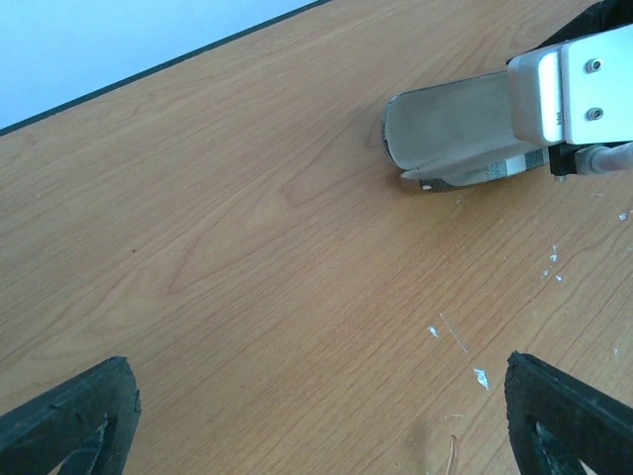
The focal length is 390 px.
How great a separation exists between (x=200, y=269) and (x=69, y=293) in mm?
83

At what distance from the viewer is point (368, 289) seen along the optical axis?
26.2 cm

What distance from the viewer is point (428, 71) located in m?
0.398

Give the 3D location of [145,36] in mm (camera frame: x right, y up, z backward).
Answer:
(-171, 207, -391)

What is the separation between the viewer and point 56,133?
32.2cm

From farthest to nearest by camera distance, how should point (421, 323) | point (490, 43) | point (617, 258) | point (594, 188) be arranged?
point (490, 43) → point (594, 188) → point (617, 258) → point (421, 323)

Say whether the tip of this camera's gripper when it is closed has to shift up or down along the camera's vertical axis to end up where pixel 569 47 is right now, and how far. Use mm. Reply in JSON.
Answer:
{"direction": "up", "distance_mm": 115}

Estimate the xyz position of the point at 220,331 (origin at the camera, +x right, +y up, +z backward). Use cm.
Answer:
(-5.8, -5.7, -24.0)

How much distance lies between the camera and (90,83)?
1.266ft

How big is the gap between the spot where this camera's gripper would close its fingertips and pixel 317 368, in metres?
0.143

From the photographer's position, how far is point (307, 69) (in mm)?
387

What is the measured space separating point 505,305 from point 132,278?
0.252 meters

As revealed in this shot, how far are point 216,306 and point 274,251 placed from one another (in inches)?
2.15

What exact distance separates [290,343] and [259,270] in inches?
2.17

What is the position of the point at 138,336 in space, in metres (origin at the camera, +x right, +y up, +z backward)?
(-0.107, -0.060, -0.236)

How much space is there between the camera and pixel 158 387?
0.725ft

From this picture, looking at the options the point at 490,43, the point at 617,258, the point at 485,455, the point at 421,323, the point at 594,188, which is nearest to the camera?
the point at 485,455

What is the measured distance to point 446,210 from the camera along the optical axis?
302 millimetres

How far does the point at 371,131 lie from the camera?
13.59 inches

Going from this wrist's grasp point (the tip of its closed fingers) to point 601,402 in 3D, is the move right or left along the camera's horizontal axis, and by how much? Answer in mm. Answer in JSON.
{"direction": "right", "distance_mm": 49}

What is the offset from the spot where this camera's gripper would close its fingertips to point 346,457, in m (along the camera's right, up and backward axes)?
(0.017, -0.083, -0.112)

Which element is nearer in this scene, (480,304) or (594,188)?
(480,304)

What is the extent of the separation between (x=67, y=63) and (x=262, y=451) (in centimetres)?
37.8

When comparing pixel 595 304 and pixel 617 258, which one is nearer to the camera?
pixel 595 304

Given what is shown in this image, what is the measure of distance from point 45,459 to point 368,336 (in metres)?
0.198

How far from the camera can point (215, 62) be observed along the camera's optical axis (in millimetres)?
385

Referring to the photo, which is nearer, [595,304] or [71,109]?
[595,304]
